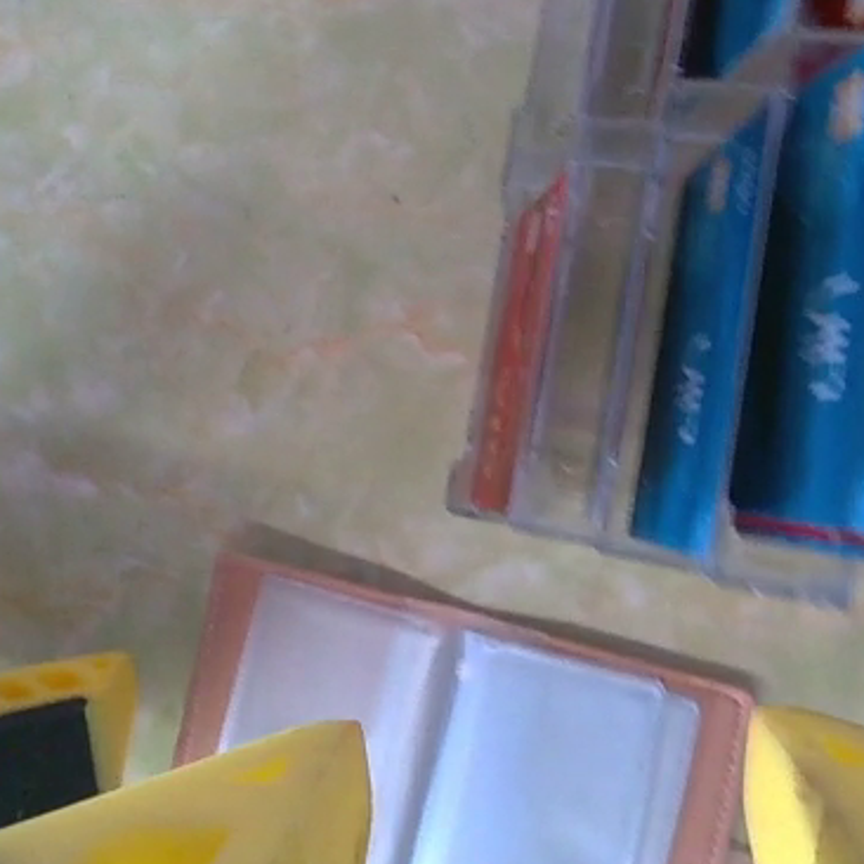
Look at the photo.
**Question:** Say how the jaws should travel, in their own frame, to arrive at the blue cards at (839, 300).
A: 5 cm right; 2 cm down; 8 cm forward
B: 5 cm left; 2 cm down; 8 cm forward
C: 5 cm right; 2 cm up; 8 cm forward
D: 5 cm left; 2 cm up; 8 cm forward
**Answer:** C

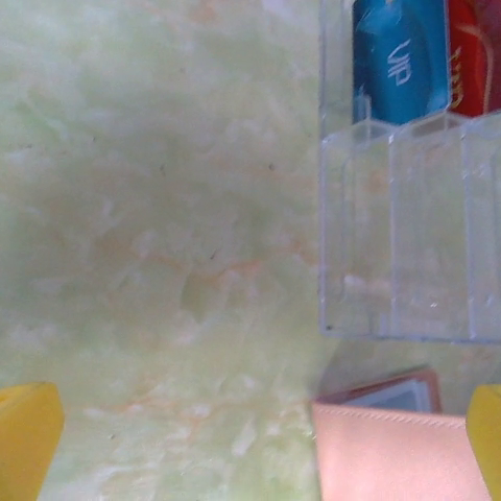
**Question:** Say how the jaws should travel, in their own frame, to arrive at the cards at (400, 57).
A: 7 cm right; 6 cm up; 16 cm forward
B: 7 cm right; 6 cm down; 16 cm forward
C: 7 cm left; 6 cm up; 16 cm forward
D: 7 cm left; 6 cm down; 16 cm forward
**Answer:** A

